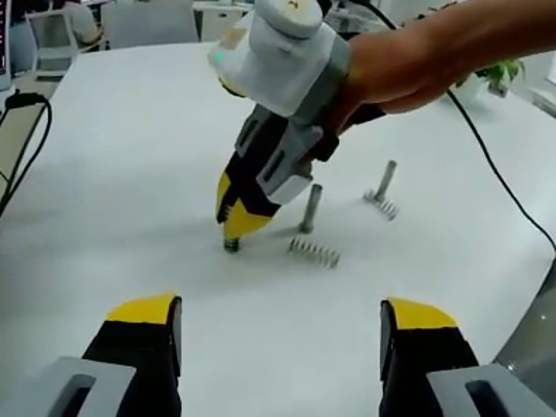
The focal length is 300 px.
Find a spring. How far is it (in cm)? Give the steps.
Position in the image: (324, 257)
Endpoints: (291, 244), (338, 262)
Apparent size = √((338 - 291)² + (262 - 244)²) = 50 px
True size ≈ 5.2 cm
Distance = focal length × true size / apparent size = 300 × 5.2 / 50 = 31.2 cm
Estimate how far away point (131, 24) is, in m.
1.01
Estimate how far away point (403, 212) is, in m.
0.37
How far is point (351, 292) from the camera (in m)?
0.26
